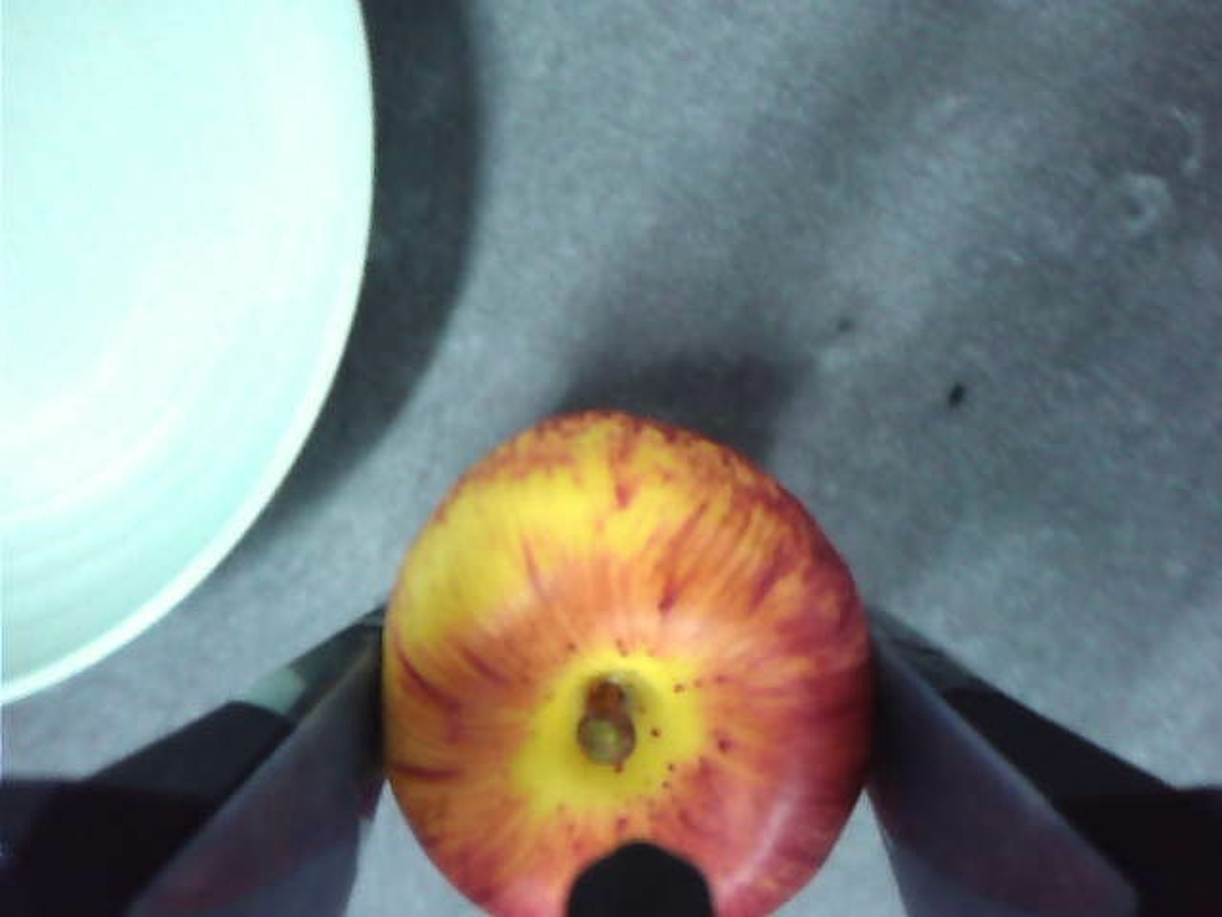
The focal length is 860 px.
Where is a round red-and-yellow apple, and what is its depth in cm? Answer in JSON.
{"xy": [625, 650], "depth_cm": 9.8}
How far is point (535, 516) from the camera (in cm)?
10.0
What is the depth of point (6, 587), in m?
0.16
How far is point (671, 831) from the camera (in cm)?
10.1
